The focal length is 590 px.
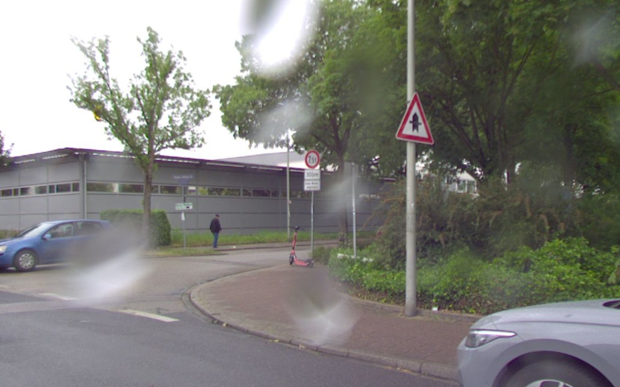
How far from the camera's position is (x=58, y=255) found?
17.6m

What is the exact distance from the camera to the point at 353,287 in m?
10.6

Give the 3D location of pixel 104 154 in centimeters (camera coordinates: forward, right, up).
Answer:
(3125, -1081, 201)

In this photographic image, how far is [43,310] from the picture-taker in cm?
992

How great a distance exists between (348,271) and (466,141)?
515cm

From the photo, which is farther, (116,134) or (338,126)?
(116,134)

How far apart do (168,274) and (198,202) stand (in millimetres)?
21052

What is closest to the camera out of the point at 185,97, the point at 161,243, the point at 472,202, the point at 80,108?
the point at 472,202

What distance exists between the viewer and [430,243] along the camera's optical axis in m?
10.7

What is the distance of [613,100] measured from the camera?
13.8 metres

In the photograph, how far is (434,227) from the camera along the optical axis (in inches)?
422

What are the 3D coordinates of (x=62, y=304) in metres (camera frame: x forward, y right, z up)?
(10.82, -4.52, -1.97)

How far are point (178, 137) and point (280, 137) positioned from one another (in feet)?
22.1

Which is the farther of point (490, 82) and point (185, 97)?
point (185, 97)

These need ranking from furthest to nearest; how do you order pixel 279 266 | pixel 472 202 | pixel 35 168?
pixel 35 168
pixel 279 266
pixel 472 202

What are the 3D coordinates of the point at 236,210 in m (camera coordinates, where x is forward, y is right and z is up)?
(39.62, -4.94, -1.09)

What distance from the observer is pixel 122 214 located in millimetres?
28053

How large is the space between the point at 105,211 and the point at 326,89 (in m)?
21.2

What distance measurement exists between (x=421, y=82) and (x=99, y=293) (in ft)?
26.1

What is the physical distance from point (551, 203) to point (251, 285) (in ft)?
23.0

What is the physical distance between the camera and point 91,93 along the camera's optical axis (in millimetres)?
23582

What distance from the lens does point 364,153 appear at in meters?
22.6

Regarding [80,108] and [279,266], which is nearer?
[279,266]
